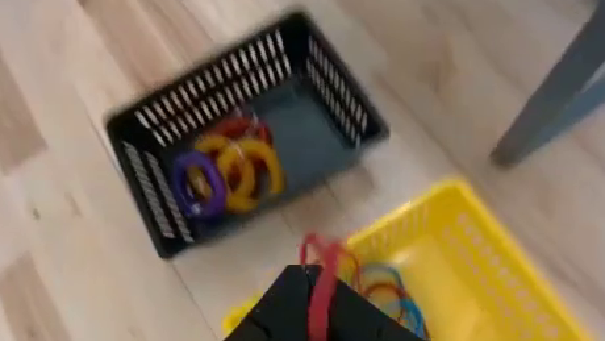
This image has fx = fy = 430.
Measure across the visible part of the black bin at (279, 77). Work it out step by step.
Physical size ≈ 15.5 cm
Edge pixels: (134, 195), (349, 72)
Size in pixels = √((349 − 134)² + (195 − 72)²) = 248 px
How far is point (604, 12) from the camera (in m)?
0.152
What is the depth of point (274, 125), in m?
0.321
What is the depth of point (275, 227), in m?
0.303
